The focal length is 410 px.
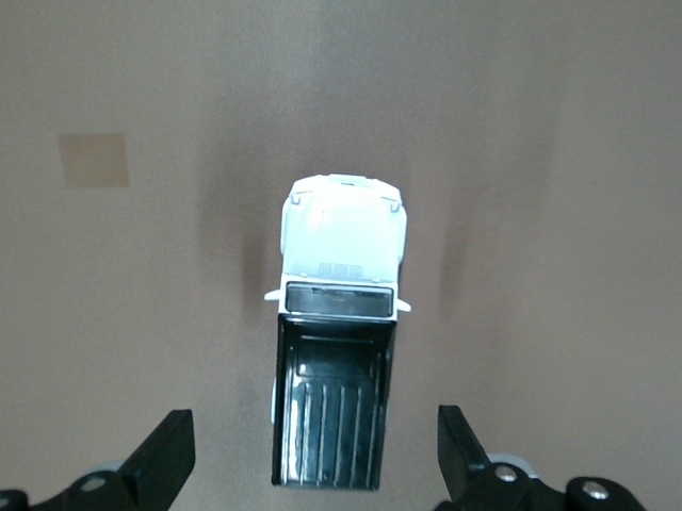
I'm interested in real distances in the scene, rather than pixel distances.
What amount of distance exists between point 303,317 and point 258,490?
124 mm

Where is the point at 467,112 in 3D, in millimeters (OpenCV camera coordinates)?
(55, -66, 185)

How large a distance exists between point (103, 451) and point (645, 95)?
0.313 metres

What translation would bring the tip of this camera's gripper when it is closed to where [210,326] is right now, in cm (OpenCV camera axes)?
(-5.5, -3.0, 3.6)

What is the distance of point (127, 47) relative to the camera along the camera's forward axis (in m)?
0.177

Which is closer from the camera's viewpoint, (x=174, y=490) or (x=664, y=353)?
(x=174, y=490)

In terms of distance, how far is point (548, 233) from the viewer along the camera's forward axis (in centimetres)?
19.5

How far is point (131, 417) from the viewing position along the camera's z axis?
0.208m

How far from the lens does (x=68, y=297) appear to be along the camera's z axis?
196 mm

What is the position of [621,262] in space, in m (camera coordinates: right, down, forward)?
(0.134, 0.001, 0.198)

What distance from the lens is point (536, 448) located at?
215mm

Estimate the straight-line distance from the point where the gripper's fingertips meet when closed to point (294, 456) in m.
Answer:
0.017

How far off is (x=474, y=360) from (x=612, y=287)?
7.5 centimetres

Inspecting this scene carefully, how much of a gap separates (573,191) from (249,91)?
0.509 ft

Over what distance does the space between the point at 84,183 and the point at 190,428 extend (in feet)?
0.398

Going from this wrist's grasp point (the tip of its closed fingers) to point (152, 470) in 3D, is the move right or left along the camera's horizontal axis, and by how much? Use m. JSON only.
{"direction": "left", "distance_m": 0.045}

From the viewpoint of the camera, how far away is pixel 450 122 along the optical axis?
18.5 cm

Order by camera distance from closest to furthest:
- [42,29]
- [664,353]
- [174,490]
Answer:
1. [174,490]
2. [42,29]
3. [664,353]

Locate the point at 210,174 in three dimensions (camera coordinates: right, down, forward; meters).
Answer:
(-0.061, -0.039, 0.187)

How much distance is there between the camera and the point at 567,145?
188 millimetres

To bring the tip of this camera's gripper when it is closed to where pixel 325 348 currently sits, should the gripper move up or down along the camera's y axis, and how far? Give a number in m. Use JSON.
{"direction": "up", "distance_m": 0.029}

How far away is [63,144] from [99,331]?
0.089 metres

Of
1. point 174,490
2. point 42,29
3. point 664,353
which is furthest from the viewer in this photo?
point 664,353

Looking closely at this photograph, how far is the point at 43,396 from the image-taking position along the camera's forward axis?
205mm

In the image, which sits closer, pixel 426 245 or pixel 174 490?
pixel 174 490

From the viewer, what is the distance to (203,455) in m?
0.212

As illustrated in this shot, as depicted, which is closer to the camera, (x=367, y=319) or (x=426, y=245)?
(x=367, y=319)
